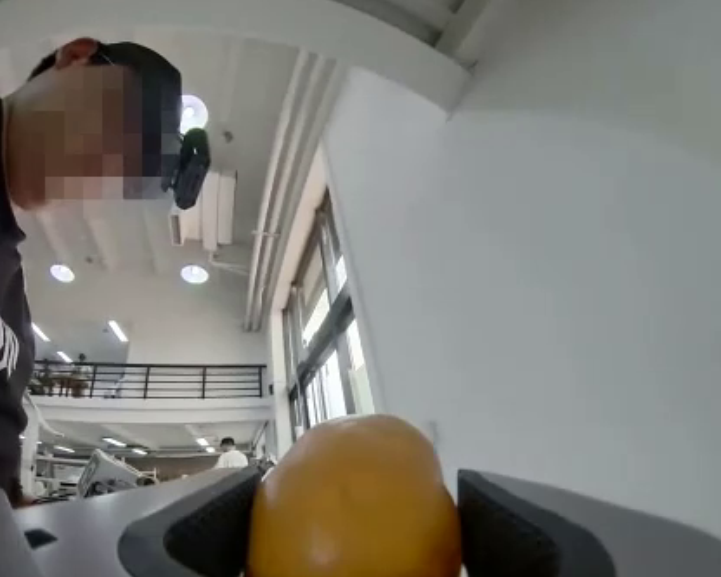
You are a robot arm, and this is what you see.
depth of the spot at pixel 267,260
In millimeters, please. Around 4813mm.
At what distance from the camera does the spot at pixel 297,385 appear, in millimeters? That's 3966mm.
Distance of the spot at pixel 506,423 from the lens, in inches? The depth is 26.4in.
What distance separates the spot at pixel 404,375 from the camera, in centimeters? I'd estimate 118.6cm.
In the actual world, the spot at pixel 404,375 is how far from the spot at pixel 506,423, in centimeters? approx 57.0cm
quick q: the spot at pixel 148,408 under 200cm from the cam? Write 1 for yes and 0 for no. 0
